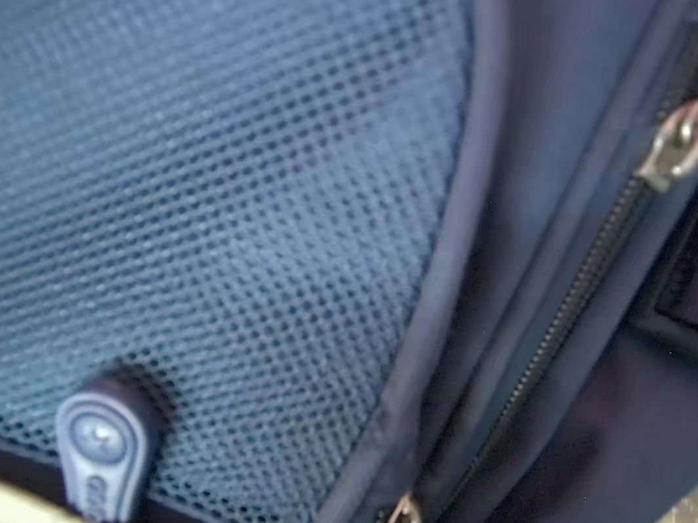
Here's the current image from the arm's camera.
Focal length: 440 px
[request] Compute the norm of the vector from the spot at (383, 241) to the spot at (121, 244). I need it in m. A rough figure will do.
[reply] The spot at (383, 241) and the spot at (121, 244) are 0.04 metres apart.
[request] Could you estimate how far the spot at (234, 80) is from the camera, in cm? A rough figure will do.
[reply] From the lens, the spot at (234, 80) is about 6 centimetres away.
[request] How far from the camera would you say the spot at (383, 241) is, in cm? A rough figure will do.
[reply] The spot at (383, 241) appears at a camera distance of 6 centimetres.
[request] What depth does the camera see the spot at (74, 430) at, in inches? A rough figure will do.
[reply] The depth of the spot at (74, 430) is 3 inches.
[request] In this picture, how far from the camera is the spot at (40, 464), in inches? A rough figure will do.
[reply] In camera coordinates, the spot at (40, 464) has a depth of 3 inches.
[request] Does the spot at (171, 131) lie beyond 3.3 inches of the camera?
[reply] No
